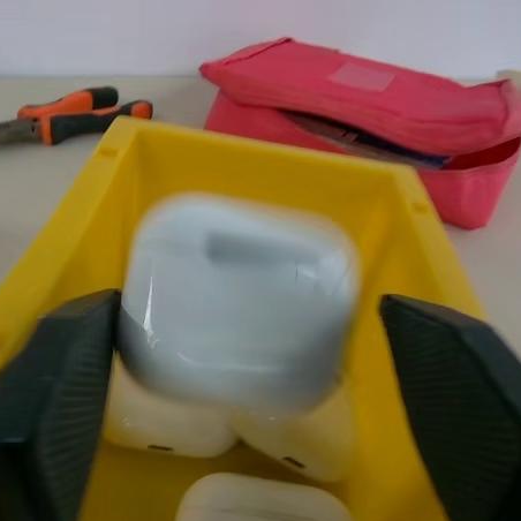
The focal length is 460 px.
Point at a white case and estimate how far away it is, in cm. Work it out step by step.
Pixel: (229, 513)
Opposite edges: (178, 513), (347, 513)
Size in pixels = 347 - 178 = 169 px
Real size: about 4.6 cm
Distance = focal length * real size / size in pixels = 460 * 4.6 / 169 = 12.5 cm
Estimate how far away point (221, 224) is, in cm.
9.1
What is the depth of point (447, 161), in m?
0.312
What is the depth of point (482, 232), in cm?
31.4
